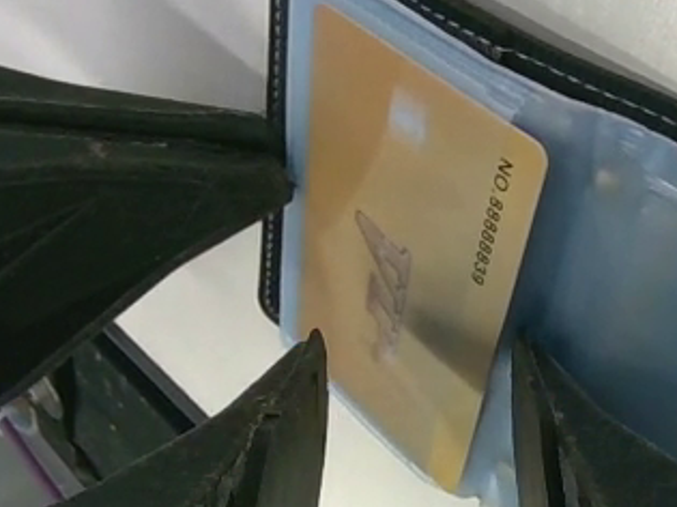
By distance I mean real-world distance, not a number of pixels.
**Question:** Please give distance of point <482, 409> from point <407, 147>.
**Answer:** It comes to 5.1 cm.

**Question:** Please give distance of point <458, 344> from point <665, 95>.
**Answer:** It comes to 5.9 cm.

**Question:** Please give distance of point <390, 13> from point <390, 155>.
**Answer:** It comes to 2.3 cm.

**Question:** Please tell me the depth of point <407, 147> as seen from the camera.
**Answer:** The camera is 13.8 cm from point <407, 147>.

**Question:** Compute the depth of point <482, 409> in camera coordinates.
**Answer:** Looks like 15.4 cm.

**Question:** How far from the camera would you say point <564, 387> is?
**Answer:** About 11.4 cm.

